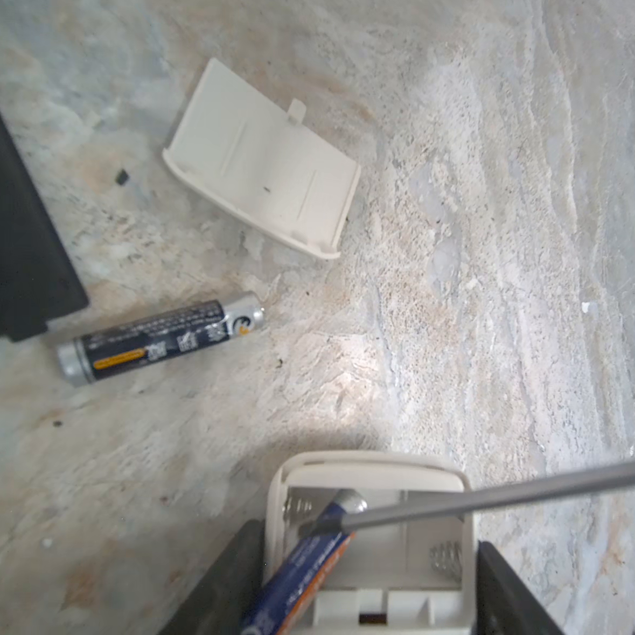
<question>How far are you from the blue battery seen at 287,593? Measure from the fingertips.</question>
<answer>Roughly 3.0 centimetres.</answer>
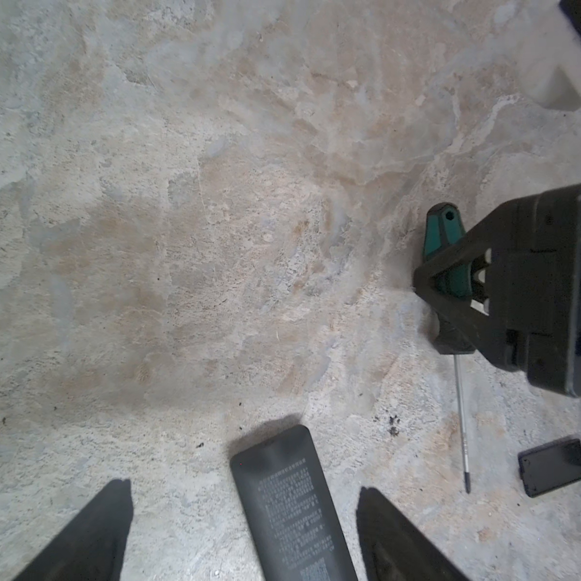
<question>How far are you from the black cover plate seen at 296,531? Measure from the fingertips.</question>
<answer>Roughly 9.0 centimetres.</answer>
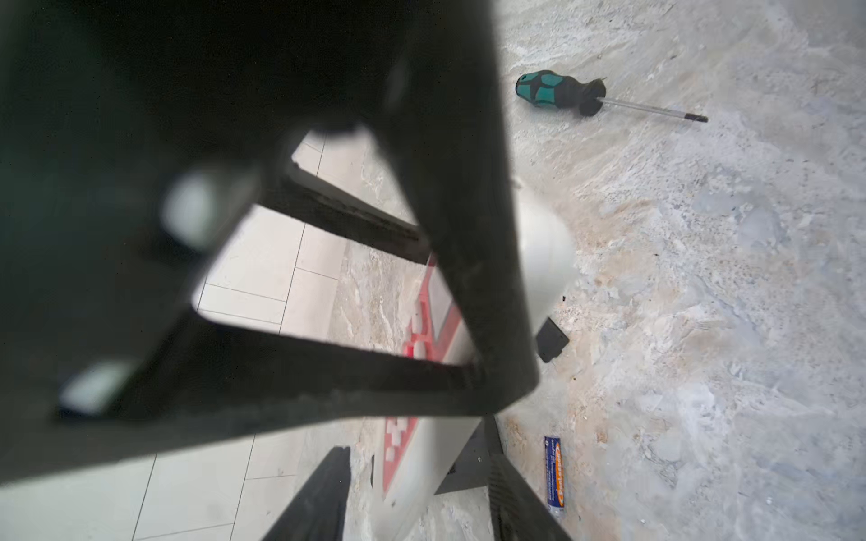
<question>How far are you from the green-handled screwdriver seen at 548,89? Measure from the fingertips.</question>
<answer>Roughly 28.6 centimetres.</answer>
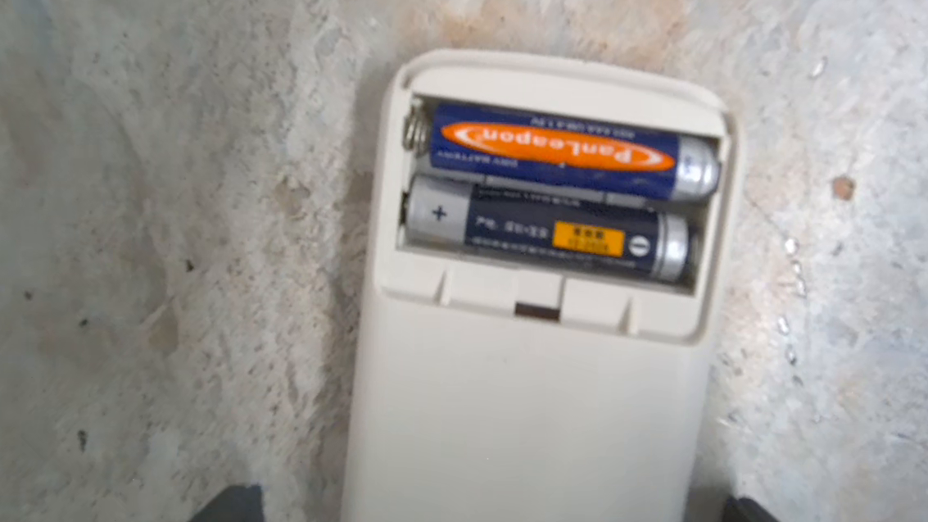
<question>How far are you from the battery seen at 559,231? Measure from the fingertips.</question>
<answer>Roughly 4.9 centimetres.</answer>
